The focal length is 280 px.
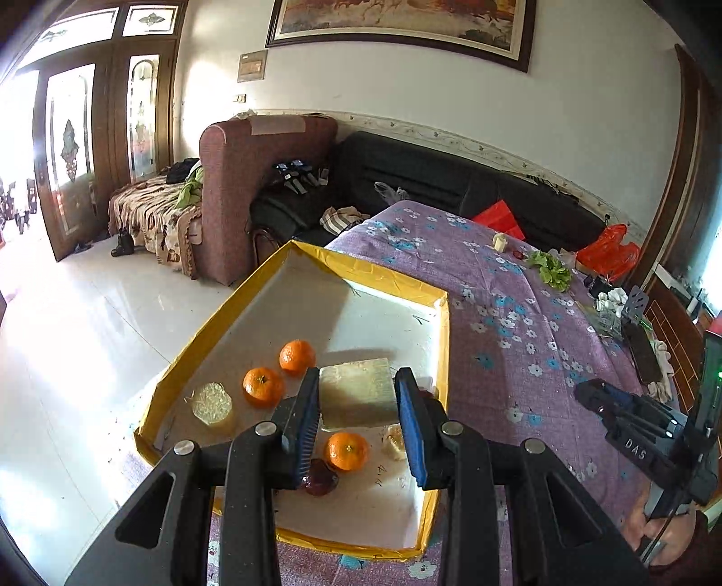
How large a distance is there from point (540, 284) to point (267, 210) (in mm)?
1202

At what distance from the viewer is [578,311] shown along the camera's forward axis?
0.452 metres

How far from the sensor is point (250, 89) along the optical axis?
5.545 ft

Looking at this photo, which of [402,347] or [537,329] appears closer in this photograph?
[402,347]

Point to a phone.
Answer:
(643, 354)

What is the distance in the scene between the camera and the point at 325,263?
0.378 m

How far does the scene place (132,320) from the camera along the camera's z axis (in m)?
1.167

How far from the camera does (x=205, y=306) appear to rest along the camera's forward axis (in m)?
1.349

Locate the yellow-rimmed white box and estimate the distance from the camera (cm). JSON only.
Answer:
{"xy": [387, 275], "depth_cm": 37.0}

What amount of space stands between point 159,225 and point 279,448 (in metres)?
1.859

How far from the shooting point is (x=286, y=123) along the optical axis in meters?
1.217

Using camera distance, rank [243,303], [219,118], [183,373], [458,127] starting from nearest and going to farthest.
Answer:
[183,373], [243,303], [458,127], [219,118]

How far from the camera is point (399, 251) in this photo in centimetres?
49.3

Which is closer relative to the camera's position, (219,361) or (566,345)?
(219,361)

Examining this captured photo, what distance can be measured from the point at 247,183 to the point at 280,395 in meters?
1.259

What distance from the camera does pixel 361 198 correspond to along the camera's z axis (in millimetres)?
1490

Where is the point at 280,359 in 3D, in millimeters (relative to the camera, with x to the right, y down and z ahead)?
(-74, 52, 249)

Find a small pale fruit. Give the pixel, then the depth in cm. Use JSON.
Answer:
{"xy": [500, 242], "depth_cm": 60.9}

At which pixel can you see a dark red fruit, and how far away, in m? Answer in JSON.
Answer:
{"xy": [320, 483], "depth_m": 0.170}

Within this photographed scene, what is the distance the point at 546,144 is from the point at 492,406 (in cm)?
175.7

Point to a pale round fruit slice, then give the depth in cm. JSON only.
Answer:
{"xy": [211, 403], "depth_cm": 18.6}

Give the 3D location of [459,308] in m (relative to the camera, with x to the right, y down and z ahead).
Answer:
(0.153, 0.008, 0.406)
